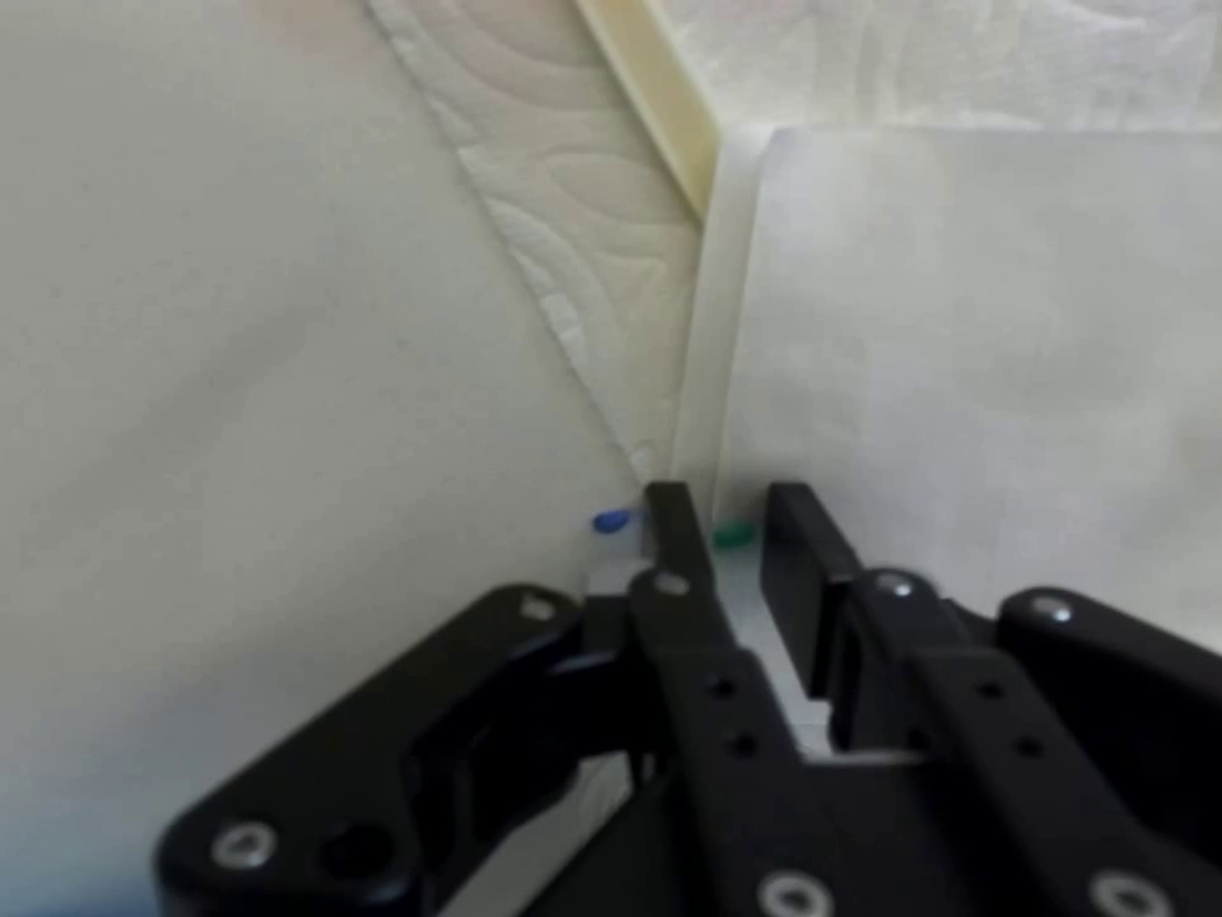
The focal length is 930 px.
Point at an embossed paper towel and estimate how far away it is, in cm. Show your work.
Pixel: (502, 59)
Edges: (506, 242), (655, 157)
Apparent size = √((655 - 506)² + (242 - 157)²) = 172 px
True size ≈ 2.7 cm
Distance = focal length · true size / apparent size = 930 · 2.7 / 172 = 14.6 cm
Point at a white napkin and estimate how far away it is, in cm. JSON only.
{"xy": [1050, 367], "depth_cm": 16.4}
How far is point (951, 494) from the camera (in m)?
0.175
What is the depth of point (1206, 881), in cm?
8.3
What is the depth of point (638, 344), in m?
0.162
